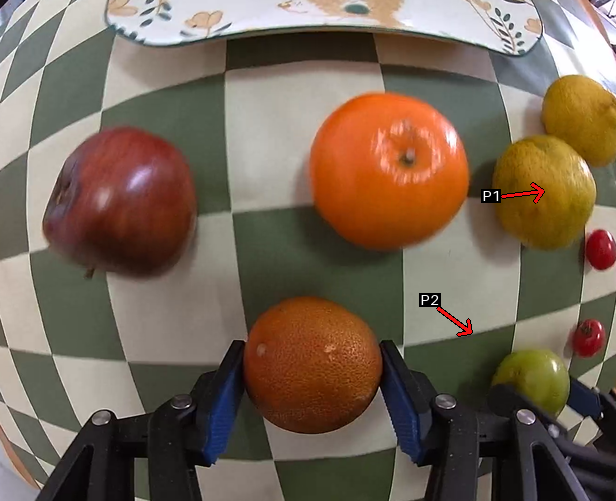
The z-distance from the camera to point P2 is 13.9 centimetres.
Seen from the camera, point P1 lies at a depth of 8.9 centimetres.
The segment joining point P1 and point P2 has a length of 8.8 centimetres.
